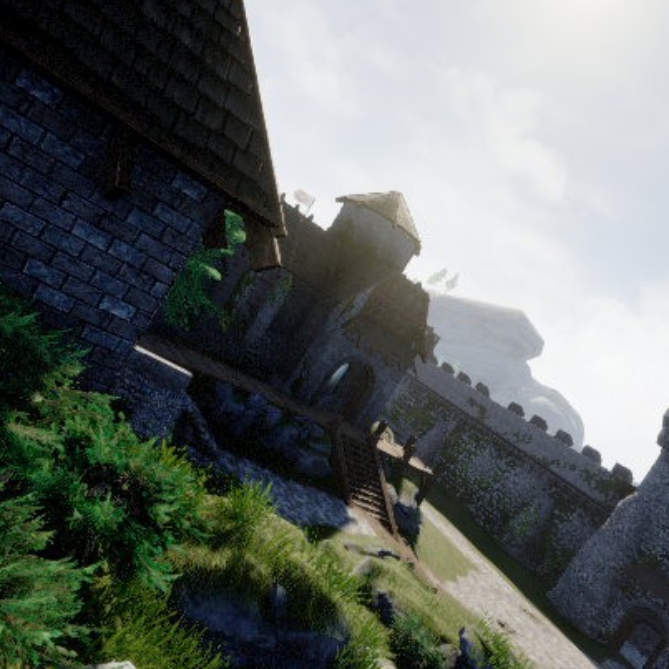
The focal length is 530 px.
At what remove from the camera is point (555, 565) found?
43867mm

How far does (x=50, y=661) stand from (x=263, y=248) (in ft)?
12.8

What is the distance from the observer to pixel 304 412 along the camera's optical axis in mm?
27640

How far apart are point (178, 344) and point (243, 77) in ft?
67.9

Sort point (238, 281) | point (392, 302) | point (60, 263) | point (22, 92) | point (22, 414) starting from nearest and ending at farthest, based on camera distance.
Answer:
point (22, 414) → point (22, 92) → point (60, 263) → point (238, 281) → point (392, 302)

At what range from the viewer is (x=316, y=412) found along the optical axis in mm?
29394

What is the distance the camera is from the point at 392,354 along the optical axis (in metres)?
30.8

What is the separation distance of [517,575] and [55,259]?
142 feet

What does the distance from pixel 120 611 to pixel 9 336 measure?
7.86ft

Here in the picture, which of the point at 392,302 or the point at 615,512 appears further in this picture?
the point at 615,512

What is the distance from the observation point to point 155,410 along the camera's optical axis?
1848cm

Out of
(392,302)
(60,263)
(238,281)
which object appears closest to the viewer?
(60,263)

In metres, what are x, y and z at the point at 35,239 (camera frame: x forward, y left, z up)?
(4.97, 2.90, 0.92)

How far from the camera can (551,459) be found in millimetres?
47265

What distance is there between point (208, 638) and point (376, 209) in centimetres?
2869

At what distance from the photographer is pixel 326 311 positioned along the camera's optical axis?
30.5 metres

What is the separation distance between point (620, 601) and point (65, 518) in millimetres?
42841

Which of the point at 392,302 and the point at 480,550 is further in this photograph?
the point at 480,550

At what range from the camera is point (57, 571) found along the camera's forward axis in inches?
127

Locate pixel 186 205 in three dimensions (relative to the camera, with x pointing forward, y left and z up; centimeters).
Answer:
(555, 159, 139)

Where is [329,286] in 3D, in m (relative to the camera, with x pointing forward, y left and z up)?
(30.89, 0.38, 2.84)

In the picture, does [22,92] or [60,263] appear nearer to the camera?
[22,92]

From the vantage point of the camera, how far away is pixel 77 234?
5.14m
